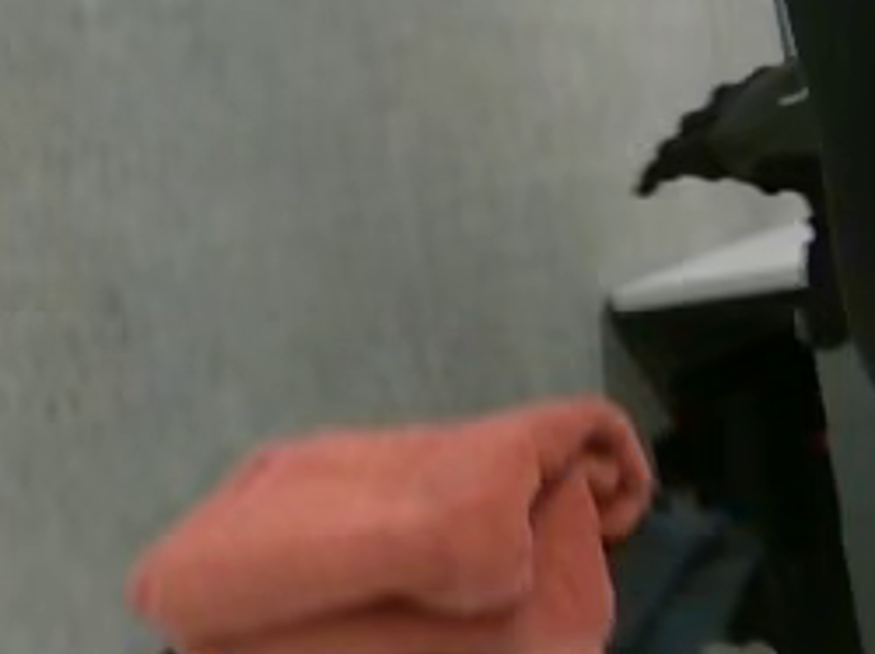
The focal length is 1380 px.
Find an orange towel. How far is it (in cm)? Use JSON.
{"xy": [362, 554], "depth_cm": 57.9}
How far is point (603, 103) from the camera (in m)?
1.896
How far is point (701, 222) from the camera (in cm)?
214.8
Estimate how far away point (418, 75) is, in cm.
148.1
